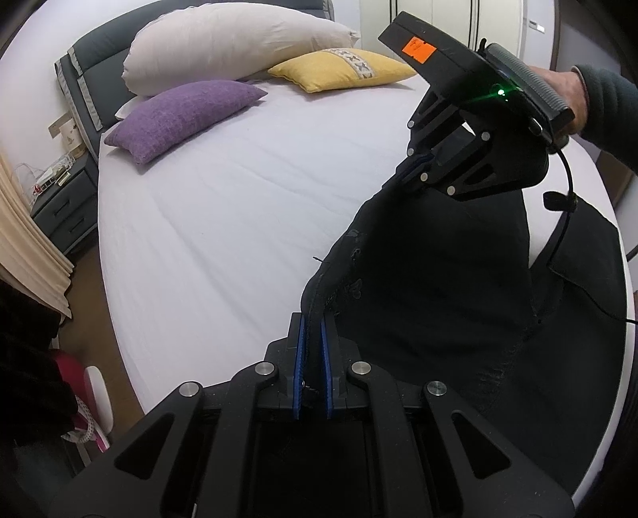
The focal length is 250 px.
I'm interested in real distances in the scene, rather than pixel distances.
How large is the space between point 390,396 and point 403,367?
9.9 cm

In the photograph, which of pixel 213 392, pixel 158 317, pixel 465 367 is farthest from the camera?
pixel 158 317

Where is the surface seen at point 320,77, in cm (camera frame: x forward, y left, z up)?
(60.1, -1.1, 55.2)

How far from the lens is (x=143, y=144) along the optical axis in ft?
1.457

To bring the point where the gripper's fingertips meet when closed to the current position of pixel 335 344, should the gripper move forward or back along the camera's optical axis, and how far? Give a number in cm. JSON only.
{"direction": "back", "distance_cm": 3.6}

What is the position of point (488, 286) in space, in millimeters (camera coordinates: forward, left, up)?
(182, -153, -23)

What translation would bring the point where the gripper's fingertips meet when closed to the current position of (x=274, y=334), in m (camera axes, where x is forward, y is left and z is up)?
(0.103, 0.041, -0.038)

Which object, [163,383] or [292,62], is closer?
[163,383]

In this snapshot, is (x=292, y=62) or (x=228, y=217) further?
(x=292, y=62)

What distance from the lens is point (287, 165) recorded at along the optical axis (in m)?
0.404

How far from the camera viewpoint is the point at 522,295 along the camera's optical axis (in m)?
0.176

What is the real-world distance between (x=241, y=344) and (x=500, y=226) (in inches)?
11.88

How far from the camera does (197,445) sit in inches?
1.94

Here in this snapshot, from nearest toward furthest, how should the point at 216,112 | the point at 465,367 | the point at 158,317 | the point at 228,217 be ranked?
the point at 465,367 < the point at 158,317 < the point at 228,217 < the point at 216,112

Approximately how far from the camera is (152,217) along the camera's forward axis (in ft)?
1.147

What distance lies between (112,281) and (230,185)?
0.251 m

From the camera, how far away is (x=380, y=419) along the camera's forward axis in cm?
5.6

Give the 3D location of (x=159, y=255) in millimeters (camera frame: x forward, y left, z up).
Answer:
(300, 224, 7)

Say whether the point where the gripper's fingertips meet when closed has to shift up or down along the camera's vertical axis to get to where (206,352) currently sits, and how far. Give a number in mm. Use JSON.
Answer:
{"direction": "down", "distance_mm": 58}

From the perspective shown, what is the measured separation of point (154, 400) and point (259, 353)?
0.134 m

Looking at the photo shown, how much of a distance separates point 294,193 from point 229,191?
0.109m

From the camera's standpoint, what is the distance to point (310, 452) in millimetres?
114

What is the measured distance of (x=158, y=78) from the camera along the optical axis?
62.2 cm

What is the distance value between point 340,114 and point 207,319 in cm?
55.5

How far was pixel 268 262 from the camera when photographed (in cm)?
28.4

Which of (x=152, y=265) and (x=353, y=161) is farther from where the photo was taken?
(x=353, y=161)

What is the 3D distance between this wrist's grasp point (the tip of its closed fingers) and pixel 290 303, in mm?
125
